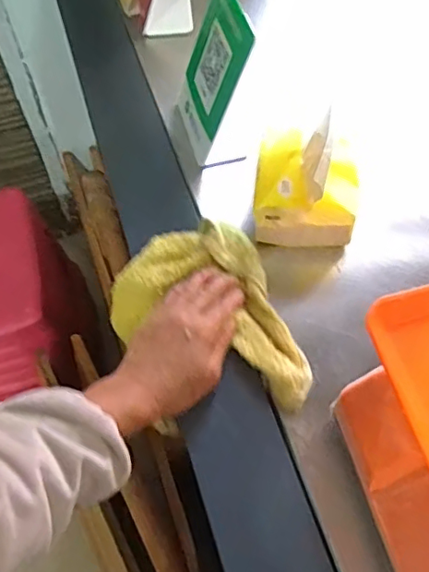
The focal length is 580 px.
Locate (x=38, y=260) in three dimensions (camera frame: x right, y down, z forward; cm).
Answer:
(-29.2, -4.2, 96.2)

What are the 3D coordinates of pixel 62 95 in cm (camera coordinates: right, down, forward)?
(-31.0, -38.8, 119.0)

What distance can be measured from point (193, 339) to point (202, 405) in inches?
2.30

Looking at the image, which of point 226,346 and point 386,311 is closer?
point 386,311

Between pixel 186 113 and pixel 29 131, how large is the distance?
0.730 meters

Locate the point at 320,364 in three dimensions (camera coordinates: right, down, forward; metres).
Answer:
(0.094, 0.070, 0.504)

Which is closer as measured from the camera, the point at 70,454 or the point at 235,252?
the point at 70,454

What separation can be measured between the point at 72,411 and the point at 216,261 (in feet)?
0.691

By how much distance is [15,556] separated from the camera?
32.4 cm

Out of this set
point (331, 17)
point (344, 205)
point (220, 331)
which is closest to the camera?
point (220, 331)

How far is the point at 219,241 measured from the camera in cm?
54.5

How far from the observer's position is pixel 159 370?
46.3 cm

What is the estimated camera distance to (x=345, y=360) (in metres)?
0.505

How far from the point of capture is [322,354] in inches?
20.13

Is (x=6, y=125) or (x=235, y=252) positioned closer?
(x=235, y=252)

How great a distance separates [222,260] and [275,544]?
0.251 metres

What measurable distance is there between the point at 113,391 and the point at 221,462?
10.5 cm

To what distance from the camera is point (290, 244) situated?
0.566 meters

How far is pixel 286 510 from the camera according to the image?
43.6 centimetres

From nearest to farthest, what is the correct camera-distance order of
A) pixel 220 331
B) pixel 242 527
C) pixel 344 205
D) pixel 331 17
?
pixel 242 527
pixel 220 331
pixel 344 205
pixel 331 17

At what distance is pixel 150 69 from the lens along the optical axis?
0.710 meters

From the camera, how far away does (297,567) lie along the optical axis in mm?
411

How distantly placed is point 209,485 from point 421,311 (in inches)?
8.35
